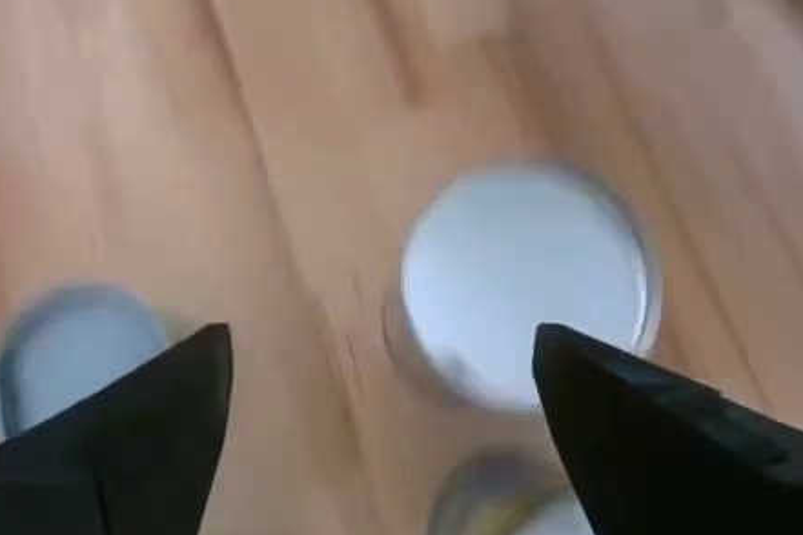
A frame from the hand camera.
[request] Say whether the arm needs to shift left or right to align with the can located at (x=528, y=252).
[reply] right
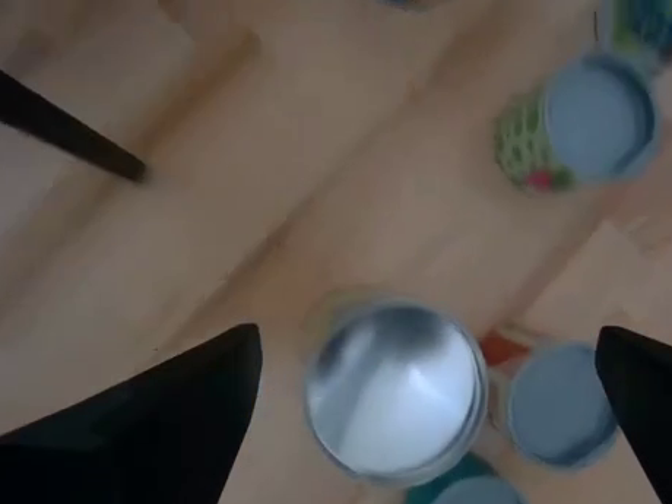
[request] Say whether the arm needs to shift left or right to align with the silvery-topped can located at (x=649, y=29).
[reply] right
